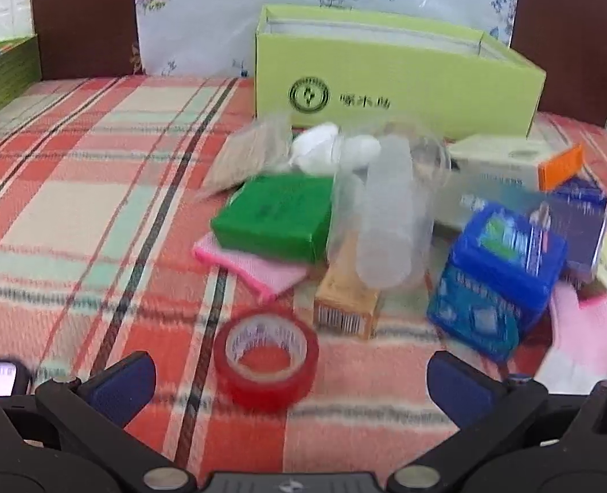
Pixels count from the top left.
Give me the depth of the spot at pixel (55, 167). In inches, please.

Close to 12.3 in.

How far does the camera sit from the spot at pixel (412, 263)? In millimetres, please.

I'd say 195 mm.

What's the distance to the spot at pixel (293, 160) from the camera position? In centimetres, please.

About 28.1 cm from the camera.

